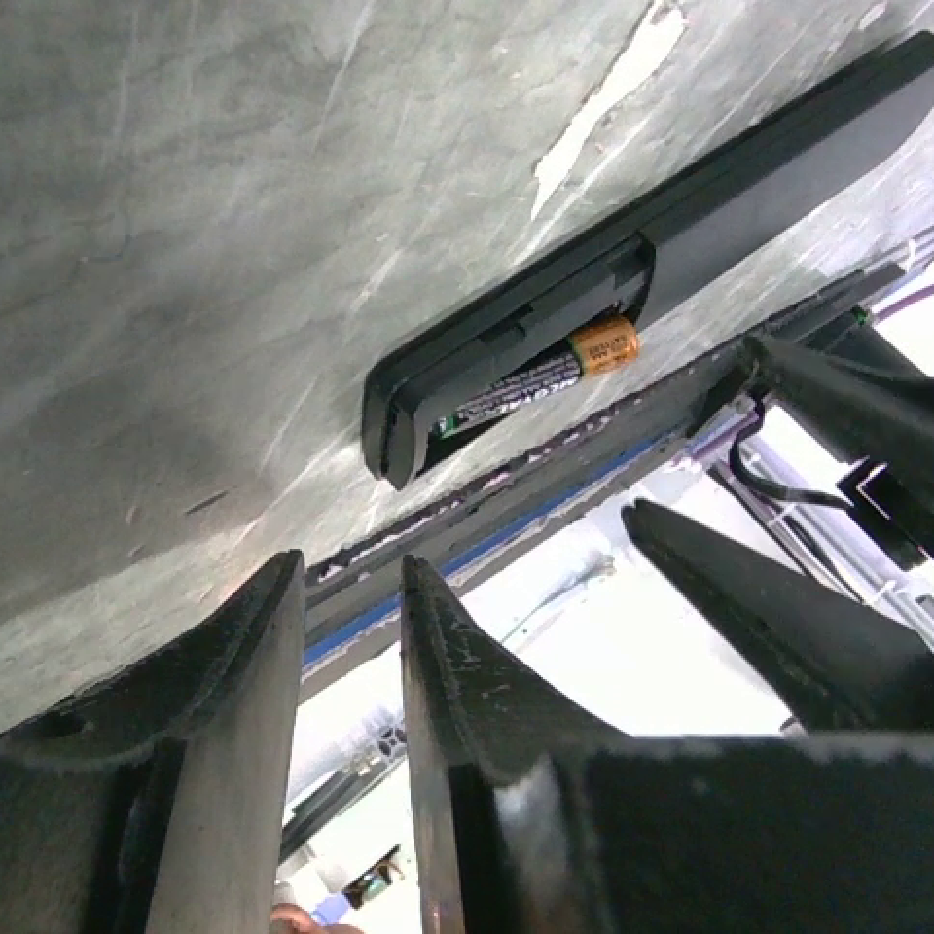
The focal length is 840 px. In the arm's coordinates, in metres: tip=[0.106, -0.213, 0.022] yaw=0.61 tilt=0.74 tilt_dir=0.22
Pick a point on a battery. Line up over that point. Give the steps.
Battery: pixel (596, 351)
Where the gripper would land: (286, 494)
Offset right in the image ≈ 0.060 m
Offset up in the image ≈ 0.012 m
Image right, in the arm's axes = (cos(yaw), sin(yaw)) = (cos(0.61), sin(0.61)) = (0.820, 0.573)
Image up, in the arm's axes = (-sin(yaw), cos(yaw)) = (-0.573, 0.820)
Move = offset right × image right + offset up × image up = 0.060 × (0.820, 0.573) + 0.012 × (-0.573, 0.820) = (0.042, 0.044) m
New position = tip + move = (0.106, -0.213) + (0.042, 0.044) = (0.148, -0.169) m
Distance to move = √(0.042² + 0.044²) = 0.061 m
Lined up before moving (within 0.02 m)? 0.061 ≥ 0.02, so no
